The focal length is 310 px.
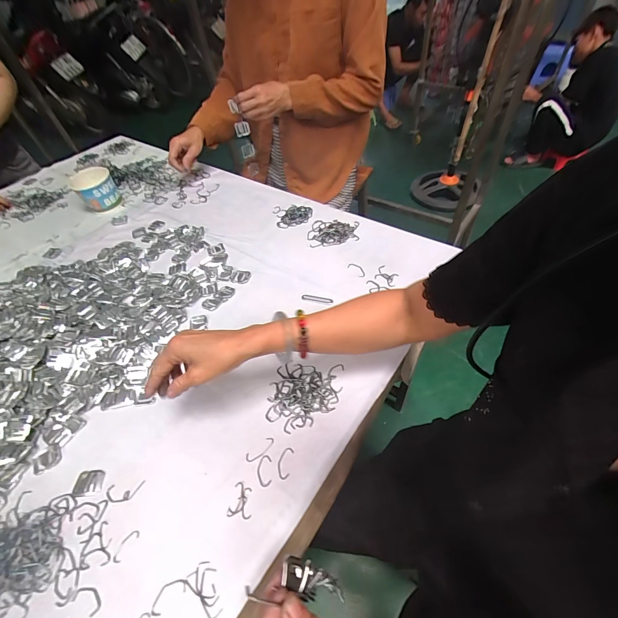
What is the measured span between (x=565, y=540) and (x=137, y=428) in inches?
19.25

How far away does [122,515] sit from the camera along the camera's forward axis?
1.245 ft

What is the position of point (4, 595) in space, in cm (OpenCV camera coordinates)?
(-33.2, 31.3, 34.0)

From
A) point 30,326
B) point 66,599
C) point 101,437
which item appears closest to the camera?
point 66,599

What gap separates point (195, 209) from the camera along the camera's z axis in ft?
2.628

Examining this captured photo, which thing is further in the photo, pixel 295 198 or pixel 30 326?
pixel 295 198

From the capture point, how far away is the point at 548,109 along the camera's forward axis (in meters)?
1.935

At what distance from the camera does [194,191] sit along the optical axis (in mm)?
865

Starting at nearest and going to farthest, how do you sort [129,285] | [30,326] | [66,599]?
[66,599]
[30,326]
[129,285]

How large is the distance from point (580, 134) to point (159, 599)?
2874 mm

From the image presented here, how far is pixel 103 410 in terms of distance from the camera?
47.7 cm

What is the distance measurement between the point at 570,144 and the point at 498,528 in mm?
2631

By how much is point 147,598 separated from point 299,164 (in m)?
0.924

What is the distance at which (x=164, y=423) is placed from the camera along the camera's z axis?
449 mm

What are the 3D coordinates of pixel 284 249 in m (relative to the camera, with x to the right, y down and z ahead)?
(-0.051, -0.123, 0.673)

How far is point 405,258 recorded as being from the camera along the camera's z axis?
608 millimetres

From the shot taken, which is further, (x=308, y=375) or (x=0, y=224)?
(x=0, y=224)

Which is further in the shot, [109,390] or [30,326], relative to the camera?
[30,326]

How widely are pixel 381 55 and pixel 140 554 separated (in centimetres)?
104.3

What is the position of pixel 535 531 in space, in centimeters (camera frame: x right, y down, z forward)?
(16.8, 16.5, 21.7)

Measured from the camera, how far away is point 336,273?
60.8 cm

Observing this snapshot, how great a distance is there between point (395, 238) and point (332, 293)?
19.8 cm

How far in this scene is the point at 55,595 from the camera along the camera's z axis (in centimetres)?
33.6
